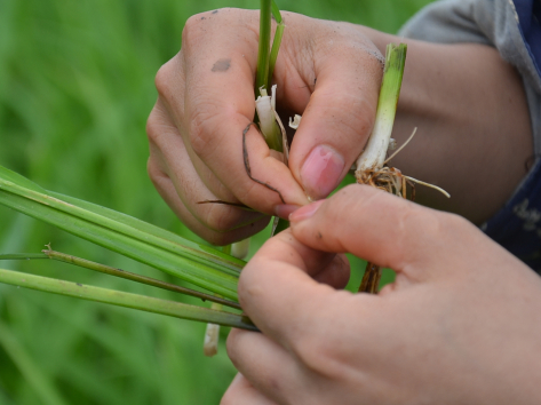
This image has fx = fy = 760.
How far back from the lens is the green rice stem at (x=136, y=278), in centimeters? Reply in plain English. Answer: The estimated depth of the green rice stem at (x=136, y=278) from the camera is 25.2 cm.
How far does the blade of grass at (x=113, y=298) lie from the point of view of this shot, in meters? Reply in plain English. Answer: The distance between the lens and the blade of grass at (x=113, y=298) is 0.240 m.
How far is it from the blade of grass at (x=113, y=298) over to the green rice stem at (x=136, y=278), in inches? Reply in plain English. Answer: Straight-line distance, the blade of grass at (x=113, y=298) to the green rice stem at (x=136, y=278): 0.6 in.
